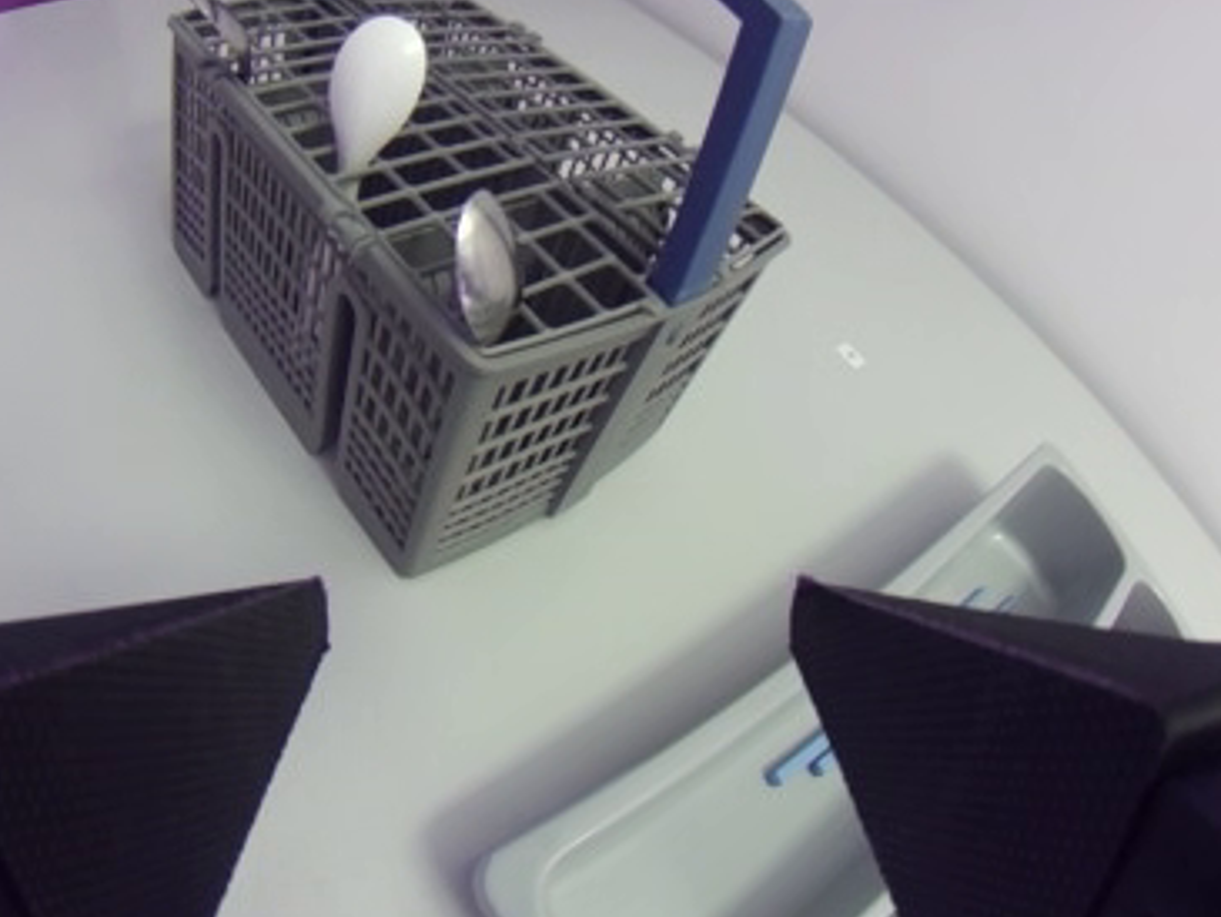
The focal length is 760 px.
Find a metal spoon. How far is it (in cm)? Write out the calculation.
Position in the image: (483, 249)
Opposite edges: (488, 192), (488, 343)
Size in pixels = 343 - 192 = 151 px
Physical size ≈ 3.5 cm
Depth = focal length * physical size / size in pixels = 760 * 3.5 / 151 = 17.6 cm
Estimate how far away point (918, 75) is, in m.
0.60
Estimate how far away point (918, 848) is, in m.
0.06
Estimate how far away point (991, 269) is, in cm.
60.7
